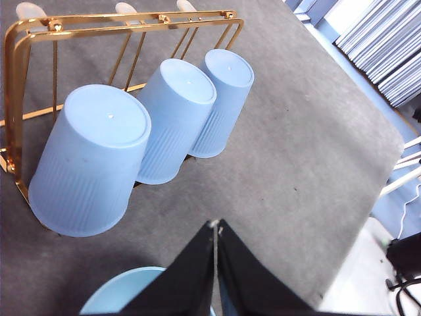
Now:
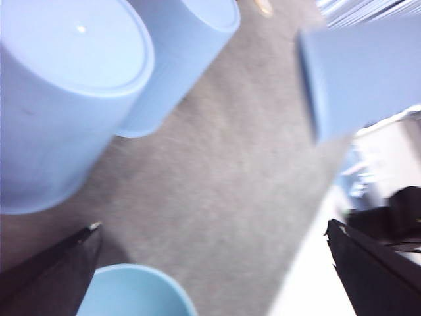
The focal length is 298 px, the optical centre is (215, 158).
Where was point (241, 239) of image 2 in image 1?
[266, 265]
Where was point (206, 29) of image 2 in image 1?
[190, 102]
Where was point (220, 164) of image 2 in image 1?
[242, 202]
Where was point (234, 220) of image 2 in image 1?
[258, 248]
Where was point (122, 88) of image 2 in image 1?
[131, 141]
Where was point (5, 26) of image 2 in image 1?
[73, 119]
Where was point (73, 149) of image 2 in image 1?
[111, 179]
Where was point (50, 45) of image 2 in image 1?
[94, 124]
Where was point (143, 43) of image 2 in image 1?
[145, 116]
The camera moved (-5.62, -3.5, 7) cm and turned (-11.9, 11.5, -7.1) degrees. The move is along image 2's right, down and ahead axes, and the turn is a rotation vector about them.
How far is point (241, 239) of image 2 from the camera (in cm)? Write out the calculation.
Match in image 1: (266, 265)
Lens distortion: small
With the camera's turn undone = (266, 265) rotated by (11.9, -11.5, 7.1) degrees = (196, 200)
Disparity in x = 196 - 241 = -45 px
Pixels from centre = 196 - 215 = -19 px
Depth = (focal length * move right - pixels from centre * move ahead) / disparity = (298 * (-5.62) - (-19) * 7) / (-45) = (-1674.76 - (-133)) / (-45) = -1541.76 / (-45) = 34.3 cm
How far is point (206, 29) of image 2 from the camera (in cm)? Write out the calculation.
Match in image 1: (190, 102)
Lens distortion: small
With the camera's turn undone = (190, 102) rotated by (11.9, -11.5, 7.1) degrees = (136, 24)
Disparity in x = 136 - 206 = -70 px
Pixels from centre = 136 - 215 = -79 px
Depth = (focal length * move right - pixels from centre * move ahead) / disparity = (298 * (-5.62) - (-79) * 7) / (-70) = (-1674.76 - (-553)) / (-70) = -1121.76 / (-70) = 16.0 cm
